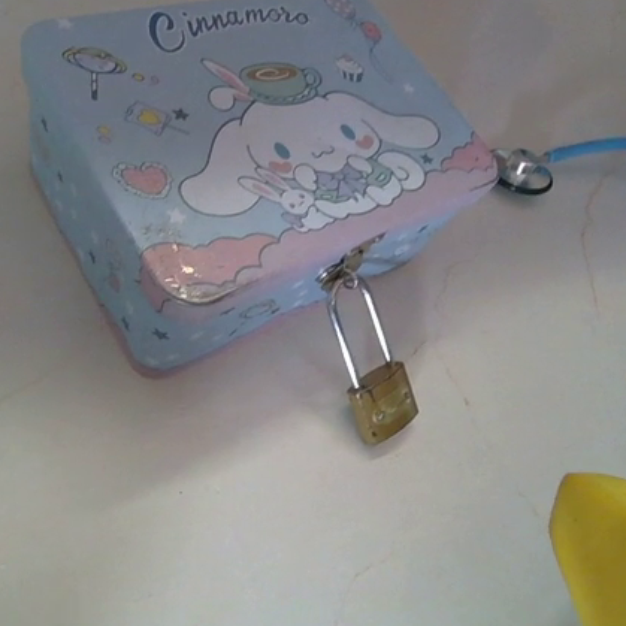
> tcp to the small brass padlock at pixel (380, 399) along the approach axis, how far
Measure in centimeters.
About 13.6 cm.
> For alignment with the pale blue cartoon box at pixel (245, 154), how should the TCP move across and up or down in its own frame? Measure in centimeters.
0.8 cm left, 2.2 cm up.
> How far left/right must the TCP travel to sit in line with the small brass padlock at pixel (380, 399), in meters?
0.048 m right.
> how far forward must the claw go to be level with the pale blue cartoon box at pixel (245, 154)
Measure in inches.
About 5.8 in.
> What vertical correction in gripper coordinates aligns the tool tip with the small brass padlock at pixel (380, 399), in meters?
0.080 m down.
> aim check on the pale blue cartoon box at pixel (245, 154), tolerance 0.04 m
Yes.
